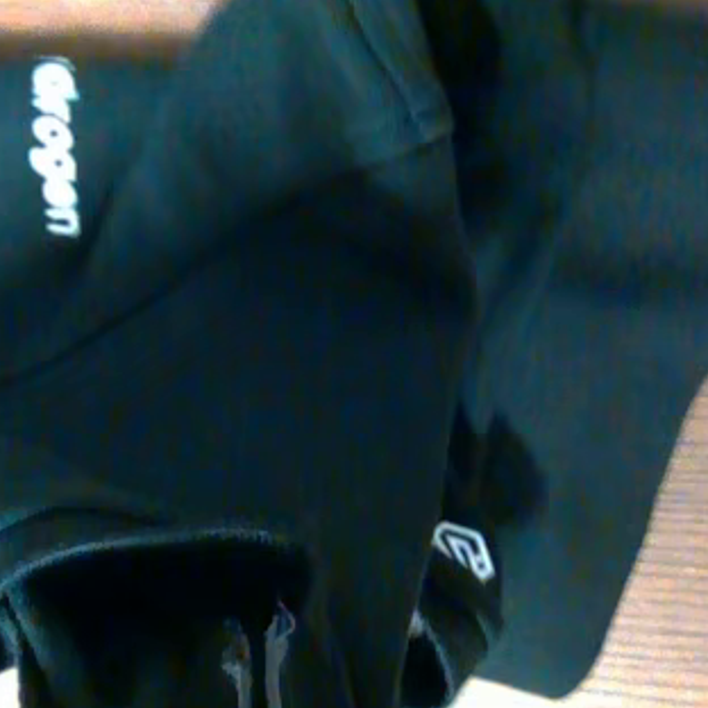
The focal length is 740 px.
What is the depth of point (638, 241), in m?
0.187
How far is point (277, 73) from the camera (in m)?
0.181
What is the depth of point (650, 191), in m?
0.182
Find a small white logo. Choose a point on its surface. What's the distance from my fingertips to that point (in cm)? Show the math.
Where the fingertips would meet: at (250, 673), depth ~ 9.5 cm
Small white logo: at (55, 85), depth ~ 20.3 cm
Forward = object depth - fingertip depth = 20.3 - 9.5 = 10.8 cm
Right of the fingertips ~ -5.4 cm
Down from the fingertips ~ -12.3 cm
Straight-line distance = sqrt(forward**2 + right**2 + down**2) = sqrt(10.8**2 + (-5.4)**2 + (-12.3)**2) = 17.2 cm
